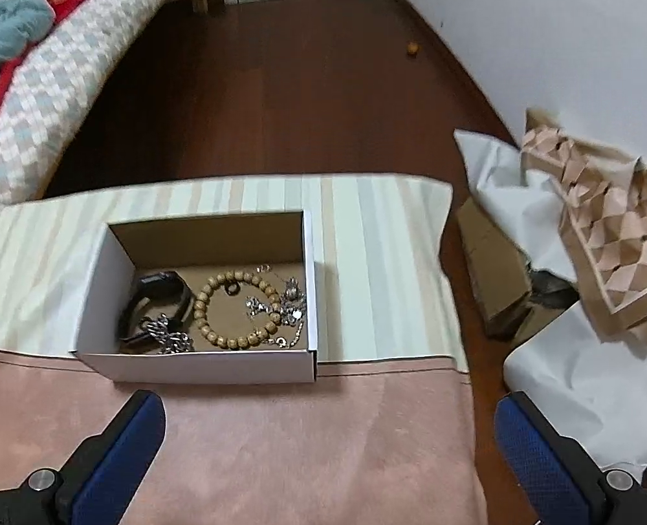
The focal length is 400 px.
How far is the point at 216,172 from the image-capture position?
1.06 m

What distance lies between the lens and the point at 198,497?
251 mm

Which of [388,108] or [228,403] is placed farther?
[388,108]

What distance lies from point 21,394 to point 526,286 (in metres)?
0.74

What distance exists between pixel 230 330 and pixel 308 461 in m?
0.13

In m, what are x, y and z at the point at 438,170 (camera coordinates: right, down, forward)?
(0.326, -0.264, 1.081)

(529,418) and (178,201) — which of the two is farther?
(178,201)

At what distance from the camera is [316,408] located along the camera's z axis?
29.4 centimetres

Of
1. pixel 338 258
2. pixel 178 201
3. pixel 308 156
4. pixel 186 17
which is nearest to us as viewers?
pixel 338 258

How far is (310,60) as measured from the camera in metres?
1.43

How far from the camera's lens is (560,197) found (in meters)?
0.71

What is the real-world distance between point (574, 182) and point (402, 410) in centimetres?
68.7

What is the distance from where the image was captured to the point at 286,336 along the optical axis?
32.7 centimetres

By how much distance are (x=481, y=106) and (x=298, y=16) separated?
1081 mm

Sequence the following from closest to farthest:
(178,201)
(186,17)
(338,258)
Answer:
(338,258), (178,201), (186,17)

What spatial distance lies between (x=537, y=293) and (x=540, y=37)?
69.7cm

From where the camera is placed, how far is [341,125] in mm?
1182

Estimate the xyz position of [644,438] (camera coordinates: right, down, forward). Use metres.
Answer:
(0.545, 0.292, 0.463)

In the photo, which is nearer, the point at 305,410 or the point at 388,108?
the point at 305,410

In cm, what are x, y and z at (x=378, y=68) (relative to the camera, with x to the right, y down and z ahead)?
(21.0, -75.3, 140.4)

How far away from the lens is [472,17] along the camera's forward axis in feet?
3.78

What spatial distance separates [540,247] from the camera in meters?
0.68

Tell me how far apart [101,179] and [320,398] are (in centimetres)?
106.8
